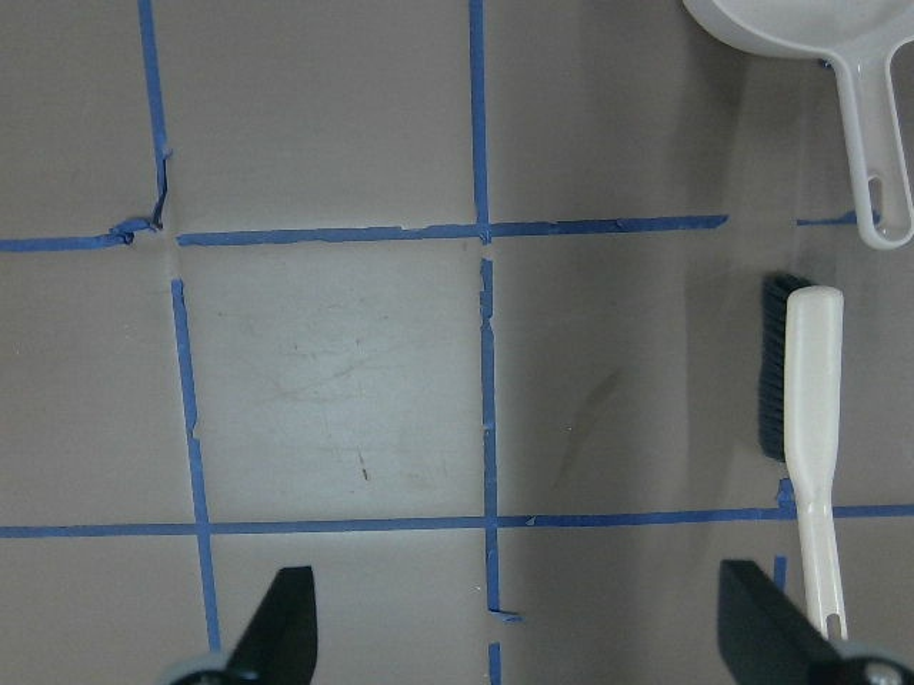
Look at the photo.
how much further does the gripper need to advance to be level with the brush seen at (804, 313)
A rough figure will do.
About 306 mm
Operator check: the brush seen at (804, 313) left or right of TCP?
Right
Up or down, going by the wrist camera, to point the end effector at the brush seen at (804, 313)?
Up
